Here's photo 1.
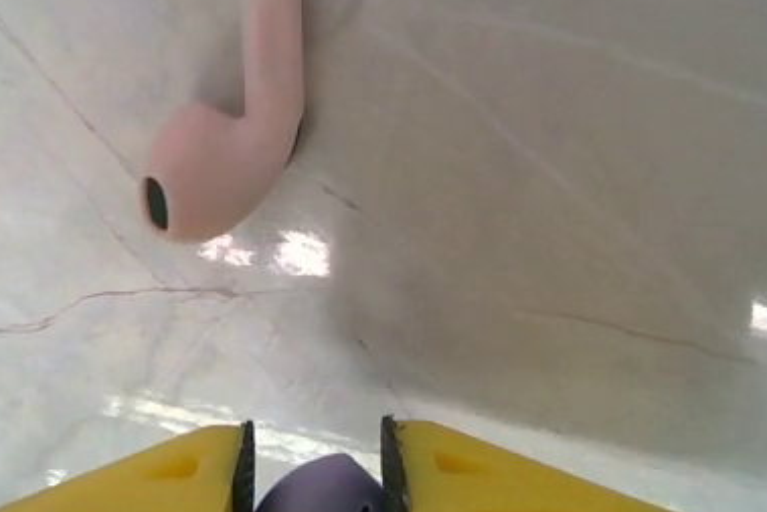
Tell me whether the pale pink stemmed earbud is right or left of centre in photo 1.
Left.
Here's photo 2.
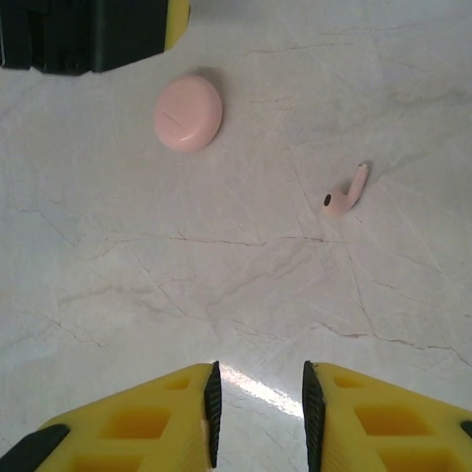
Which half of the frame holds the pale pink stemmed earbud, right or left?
Right.
